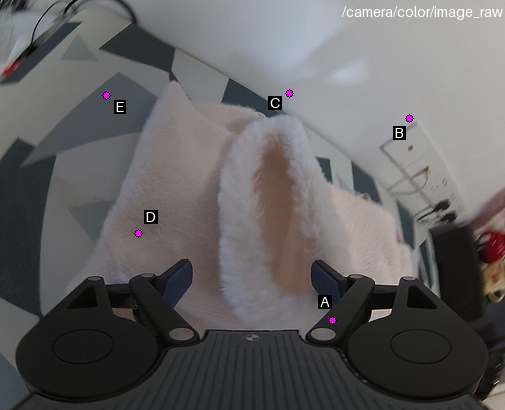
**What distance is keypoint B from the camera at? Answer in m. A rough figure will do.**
It's roughly 0.34 m from the lens.

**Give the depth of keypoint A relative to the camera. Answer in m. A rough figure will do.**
Roughly 0.07 m.

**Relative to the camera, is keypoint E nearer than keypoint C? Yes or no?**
Yes.

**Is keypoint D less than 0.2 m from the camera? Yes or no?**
Yes.

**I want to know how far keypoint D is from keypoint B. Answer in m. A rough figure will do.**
Roughly 0.44 m.

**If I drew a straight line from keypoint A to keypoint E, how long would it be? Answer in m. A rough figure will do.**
My estimate is 0.28 m.

